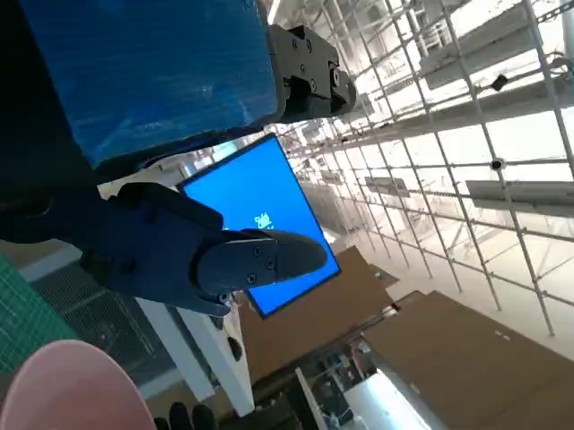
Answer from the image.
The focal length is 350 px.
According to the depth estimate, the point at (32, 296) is 419 millimeters from the camera.
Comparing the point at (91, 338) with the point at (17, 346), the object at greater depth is the point at (91, 338).
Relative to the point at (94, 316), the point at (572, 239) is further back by 1453 millimeters.
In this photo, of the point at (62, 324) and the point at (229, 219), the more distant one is the point at (229, 219).
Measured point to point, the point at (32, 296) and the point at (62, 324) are 56 millimeters apart.
